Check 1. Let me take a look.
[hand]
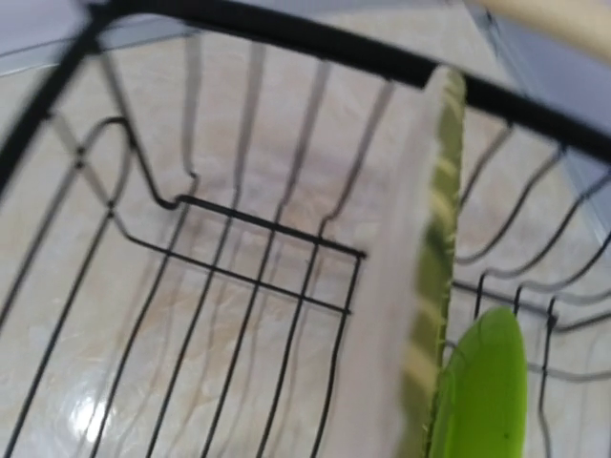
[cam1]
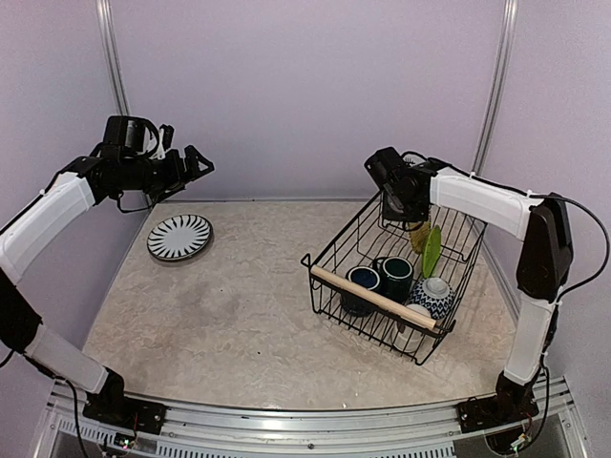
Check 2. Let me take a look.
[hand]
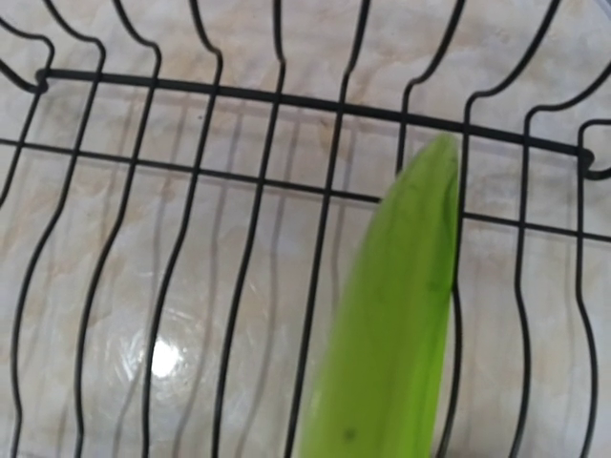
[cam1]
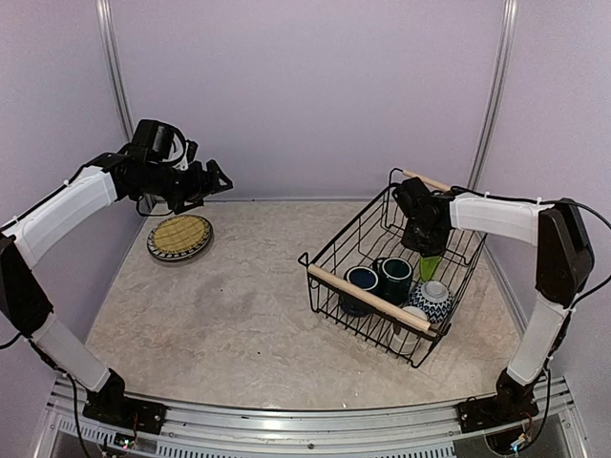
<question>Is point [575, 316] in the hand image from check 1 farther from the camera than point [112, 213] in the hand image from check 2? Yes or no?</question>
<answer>yes</answer>
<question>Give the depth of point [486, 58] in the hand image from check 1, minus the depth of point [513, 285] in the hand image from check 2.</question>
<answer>7.7 inches</answer>
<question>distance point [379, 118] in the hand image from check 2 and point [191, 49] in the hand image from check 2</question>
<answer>3.8 inches</answer>
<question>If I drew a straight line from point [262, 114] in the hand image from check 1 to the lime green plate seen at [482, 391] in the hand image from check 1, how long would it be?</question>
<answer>9.5 inches</answer>
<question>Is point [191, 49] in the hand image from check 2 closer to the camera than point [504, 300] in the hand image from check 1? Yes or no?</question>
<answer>yes</answer>
